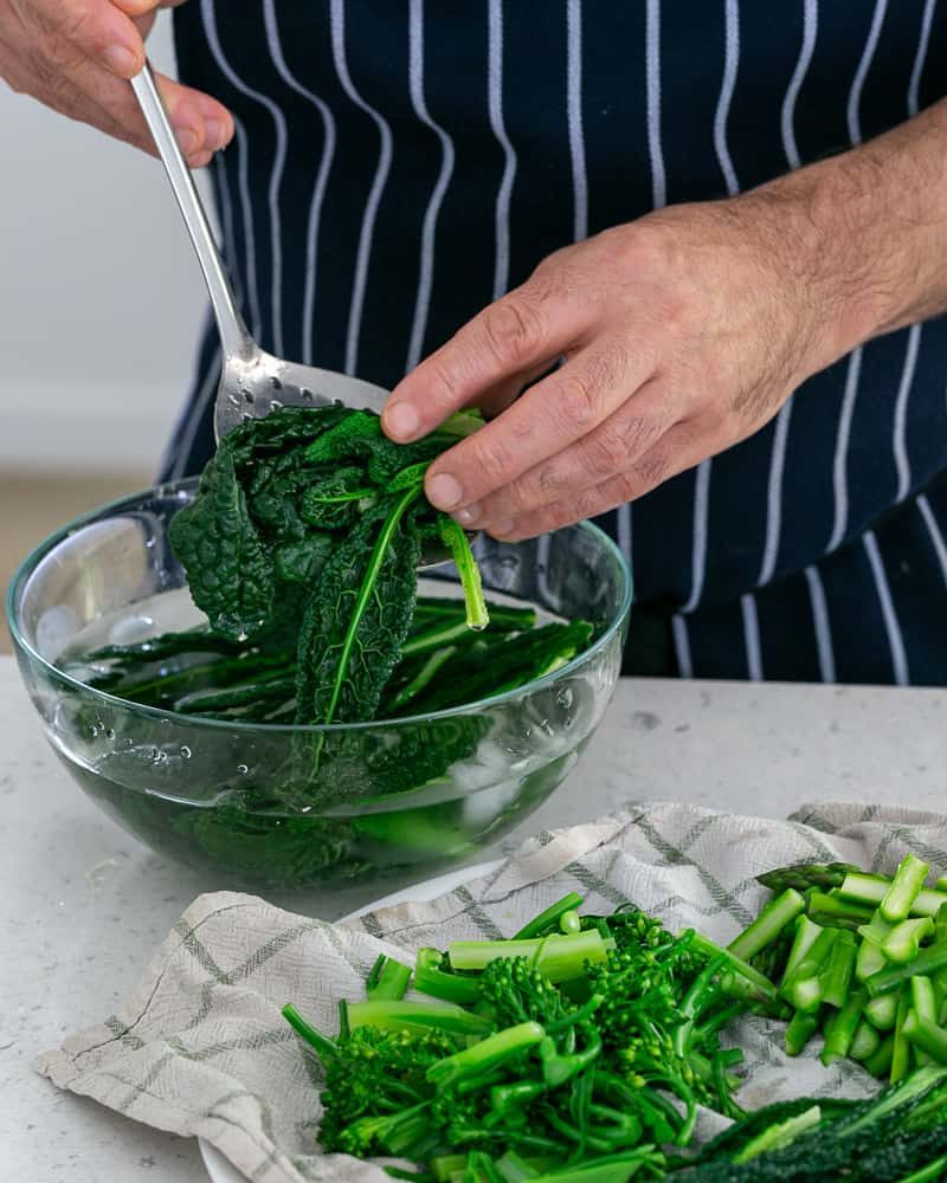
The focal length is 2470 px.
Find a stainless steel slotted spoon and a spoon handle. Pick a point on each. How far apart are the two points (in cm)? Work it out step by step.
Stainless steel slotted spoon: pixel (238, 346), depth ≈ 98.9 cm
Spoon handle: pixel (193, 218), depth ≈ 96.6 cm
Difference in the image plane ≈ 5.0 cm
Depth difference = 98.9 - 96.6 = 2.3 cm
Distance = √(difference in the image plane² + depth difference²) = √(5.0² + 2.3²) = 5.5 cm
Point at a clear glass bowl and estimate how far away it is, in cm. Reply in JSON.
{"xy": [305, 769], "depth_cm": 89.9}
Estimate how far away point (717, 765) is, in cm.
107.9
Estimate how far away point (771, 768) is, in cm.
107.8
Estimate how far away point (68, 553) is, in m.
1.045
